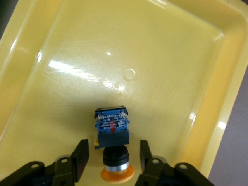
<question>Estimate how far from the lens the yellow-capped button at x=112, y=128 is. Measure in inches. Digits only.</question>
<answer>6.2</answer>
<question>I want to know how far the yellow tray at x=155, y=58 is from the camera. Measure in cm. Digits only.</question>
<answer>19.5</answer>
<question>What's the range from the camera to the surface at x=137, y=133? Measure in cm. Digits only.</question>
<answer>19.2</answer>
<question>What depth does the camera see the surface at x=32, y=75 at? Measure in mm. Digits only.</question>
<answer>170</answer>
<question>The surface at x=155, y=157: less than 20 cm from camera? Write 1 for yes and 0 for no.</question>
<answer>1</answer>
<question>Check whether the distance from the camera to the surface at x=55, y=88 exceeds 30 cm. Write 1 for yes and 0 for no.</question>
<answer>0</answer>
